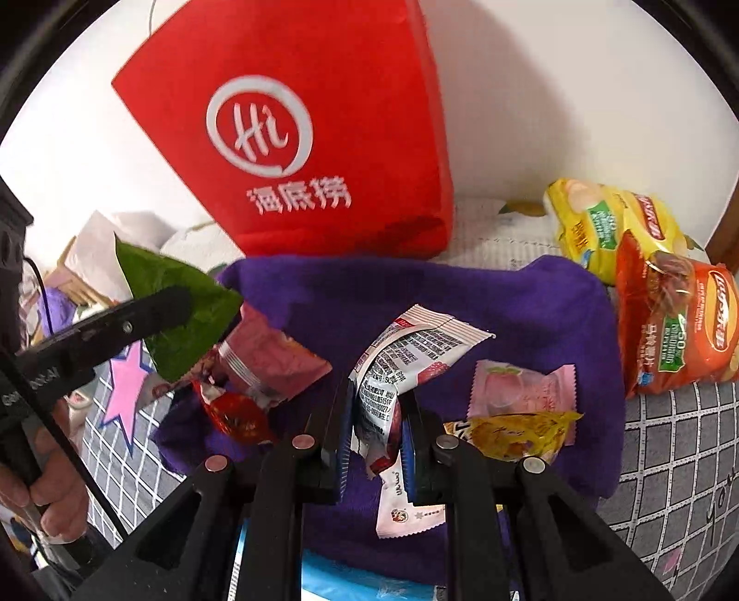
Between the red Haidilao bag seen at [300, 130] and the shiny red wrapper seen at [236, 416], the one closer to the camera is the red Haidilao bag.
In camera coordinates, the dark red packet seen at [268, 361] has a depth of 19.2 cm.
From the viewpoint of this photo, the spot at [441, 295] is 20.7 cm away.
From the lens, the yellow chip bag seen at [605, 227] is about 16.6 cm away.
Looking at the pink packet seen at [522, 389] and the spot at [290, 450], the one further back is the pink packet seen at [522, 389].
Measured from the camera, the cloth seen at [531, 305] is 18.2 cm away.
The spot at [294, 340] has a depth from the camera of 23.7 cm.
